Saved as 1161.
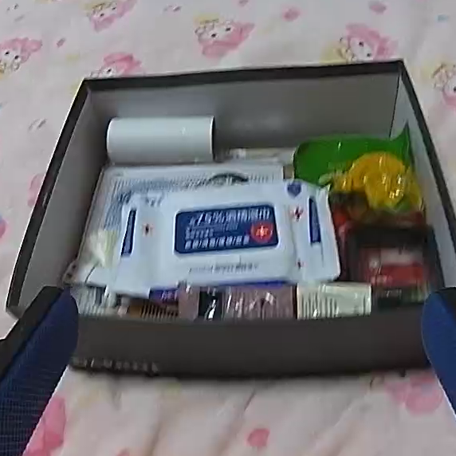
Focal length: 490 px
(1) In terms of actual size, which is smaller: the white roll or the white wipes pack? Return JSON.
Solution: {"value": "white roll"}
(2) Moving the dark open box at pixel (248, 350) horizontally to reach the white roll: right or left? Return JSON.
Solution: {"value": "left"}
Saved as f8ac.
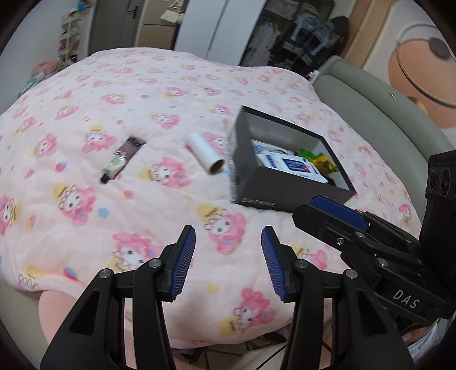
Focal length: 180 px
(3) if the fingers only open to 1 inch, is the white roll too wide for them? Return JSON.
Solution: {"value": true}
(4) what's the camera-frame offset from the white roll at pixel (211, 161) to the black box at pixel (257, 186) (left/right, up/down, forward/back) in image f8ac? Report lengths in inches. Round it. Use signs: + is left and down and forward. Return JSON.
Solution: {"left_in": -3, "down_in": 2, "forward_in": -2}
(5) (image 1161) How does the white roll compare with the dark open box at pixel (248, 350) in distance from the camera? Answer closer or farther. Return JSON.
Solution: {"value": "farther"}
